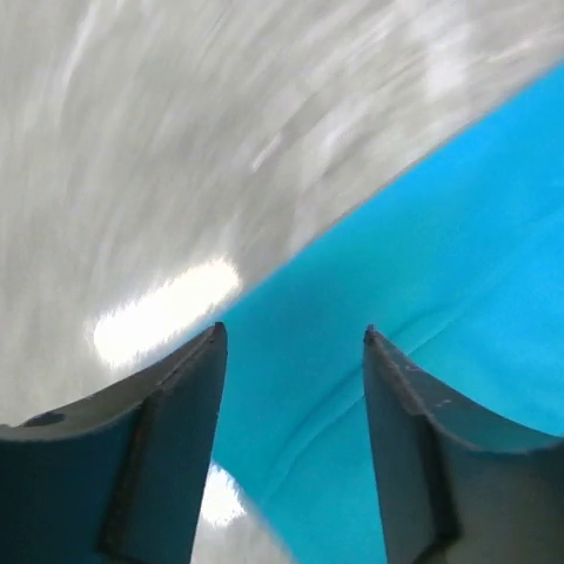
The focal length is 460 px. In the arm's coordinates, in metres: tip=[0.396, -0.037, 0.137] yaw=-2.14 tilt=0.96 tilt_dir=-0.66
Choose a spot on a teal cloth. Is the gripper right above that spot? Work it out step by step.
Teal cloth: at (521, 261)
Where the gripper would land: (275, 330)
Gap right in the image: about 0.161 m
Gap up in the image: about 0.046 m
Image right, in the arm's axes = (cos(yaw), sin(yaw)) = (cos(-2.14), sin(-2.14)) = (-0.539, -0.842)
Image up, in the arm's axes = (-sin(yaw), cos(yaw)) = (0.842, -0.539)
Move = gap right * image right + gap up * image up = 0.161 * (-0.539, -0.842) + 0.046 * (0.842, -0.539) = (-0.048, -0.160) m
Goal = tip + move = (0.396, -0.037) + (-0.048, -0.160) = (0.348, -0.197) m
Distance to move = sqrt((-0.048)^2 + (-0.160)^2) = 0.167 m
Lined up (within 0.02 m)? 0.167 >= 0.02, so no
